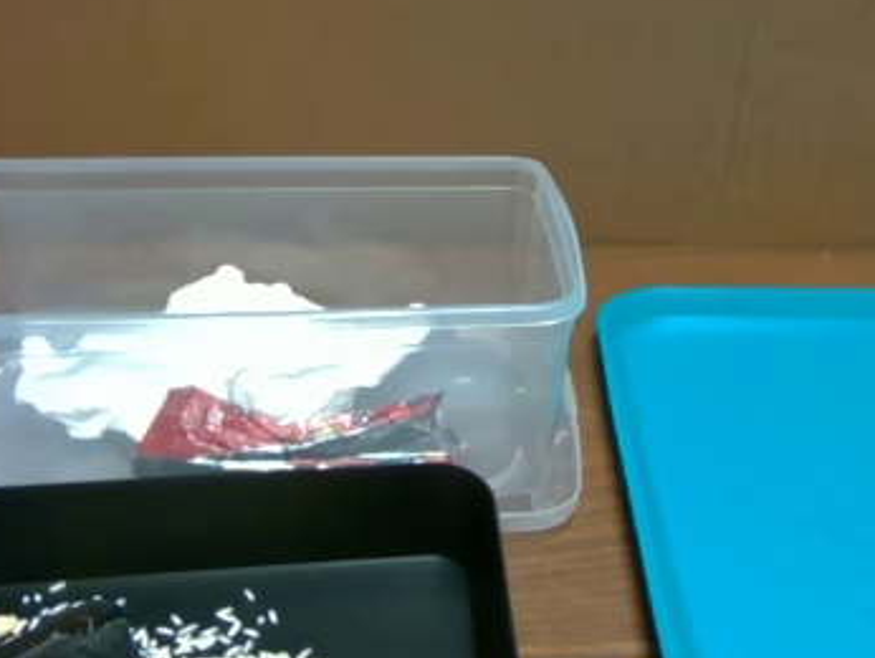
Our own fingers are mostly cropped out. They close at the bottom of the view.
What's the straight-line gap from fingertip to the red wrapper at 269,426 in centimeters? Answer in JSON.
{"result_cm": 25.2}
